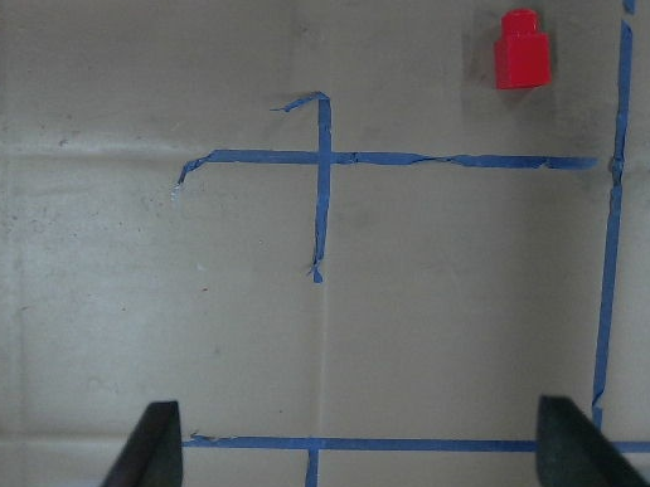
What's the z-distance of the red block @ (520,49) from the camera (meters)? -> approximately 0.434 meters
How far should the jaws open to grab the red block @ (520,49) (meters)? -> approximately 0.039 meters
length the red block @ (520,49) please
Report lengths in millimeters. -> approximately 59 millimeters
